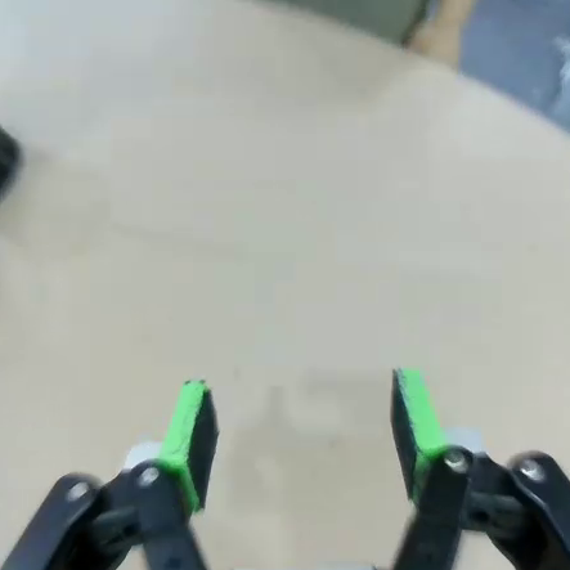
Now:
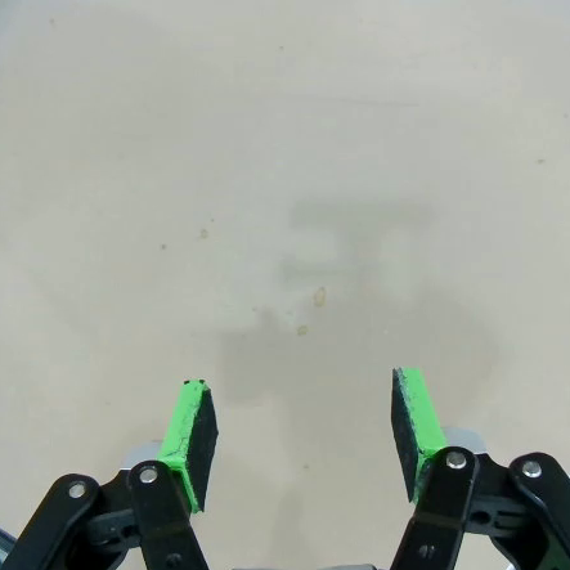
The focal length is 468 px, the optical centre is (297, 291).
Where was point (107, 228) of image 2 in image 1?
[149, 354]
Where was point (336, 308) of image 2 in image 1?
[348, 453]
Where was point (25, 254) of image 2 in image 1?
[67, 361]
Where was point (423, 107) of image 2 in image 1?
[441, 280]
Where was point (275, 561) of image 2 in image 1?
out of view
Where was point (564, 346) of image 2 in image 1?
hidden
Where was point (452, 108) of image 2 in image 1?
[465, 282]
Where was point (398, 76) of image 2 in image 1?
[421, 252]
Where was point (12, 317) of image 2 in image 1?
[43, 415]
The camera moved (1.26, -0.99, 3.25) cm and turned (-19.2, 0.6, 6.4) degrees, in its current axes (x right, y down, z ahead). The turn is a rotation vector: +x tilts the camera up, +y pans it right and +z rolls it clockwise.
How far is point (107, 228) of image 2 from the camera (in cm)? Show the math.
In image 1: (149, 354)
Lens distortion: too large to triangulate
Depth by eye ≈ 26.8 cm
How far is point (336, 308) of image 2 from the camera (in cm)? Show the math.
In image 1: (348, 453)
Lens distortion: too large to triangulate
Depth by eye ≈ 27.0 cm
